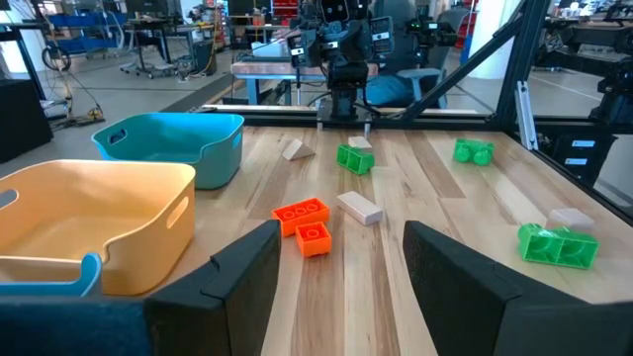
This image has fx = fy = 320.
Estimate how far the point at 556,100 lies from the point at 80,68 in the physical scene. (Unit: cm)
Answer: 612.3cm
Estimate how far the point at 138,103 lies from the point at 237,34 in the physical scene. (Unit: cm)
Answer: 157.0cm
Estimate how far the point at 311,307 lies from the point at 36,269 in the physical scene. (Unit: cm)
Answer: 24.5cm
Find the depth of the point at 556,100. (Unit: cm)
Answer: 323.5cm
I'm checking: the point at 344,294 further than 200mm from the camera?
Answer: yes
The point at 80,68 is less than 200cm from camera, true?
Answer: no
